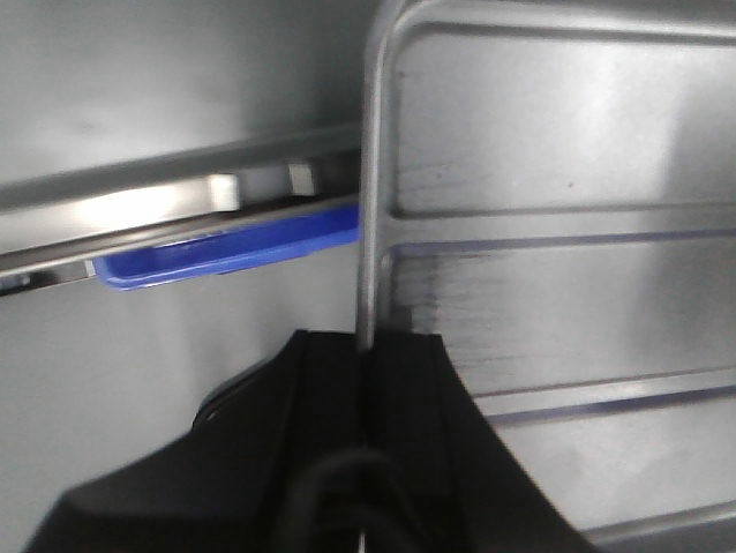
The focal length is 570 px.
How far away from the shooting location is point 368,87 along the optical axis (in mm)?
113

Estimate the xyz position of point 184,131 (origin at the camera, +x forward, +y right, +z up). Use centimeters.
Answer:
(21.2, -7.0, 5.6)

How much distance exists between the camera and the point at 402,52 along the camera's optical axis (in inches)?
4.55

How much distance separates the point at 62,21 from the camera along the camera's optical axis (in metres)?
0.19

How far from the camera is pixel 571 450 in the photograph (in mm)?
169

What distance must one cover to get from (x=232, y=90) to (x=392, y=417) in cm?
16.6

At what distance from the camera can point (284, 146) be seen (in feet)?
0.71

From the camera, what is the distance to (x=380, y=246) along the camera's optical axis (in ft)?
0.42

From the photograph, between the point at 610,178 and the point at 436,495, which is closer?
the point at 436,495

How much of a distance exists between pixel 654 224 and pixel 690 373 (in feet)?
0.17

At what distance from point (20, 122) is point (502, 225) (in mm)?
175

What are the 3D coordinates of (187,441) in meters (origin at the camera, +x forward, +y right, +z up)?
(0.075, -0.024, -0.022)

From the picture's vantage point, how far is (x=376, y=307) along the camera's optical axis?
0.410 feet

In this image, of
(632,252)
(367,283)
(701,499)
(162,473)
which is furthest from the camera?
(701,499)

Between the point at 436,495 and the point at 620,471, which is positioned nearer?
the point at 436,495

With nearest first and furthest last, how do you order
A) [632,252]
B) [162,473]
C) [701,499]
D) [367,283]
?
[162,473] < [367,283] < [632,252] < [701,499]

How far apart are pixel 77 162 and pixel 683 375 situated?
8.54 inches

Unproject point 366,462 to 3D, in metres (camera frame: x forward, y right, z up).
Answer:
(0.076, 0.000, -0.025)

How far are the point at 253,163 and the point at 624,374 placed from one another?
139 mm

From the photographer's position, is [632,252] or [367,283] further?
[632,252]

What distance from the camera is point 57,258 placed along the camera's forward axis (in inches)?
7.29

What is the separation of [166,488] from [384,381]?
0.04 metres

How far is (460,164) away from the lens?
13.0 cm
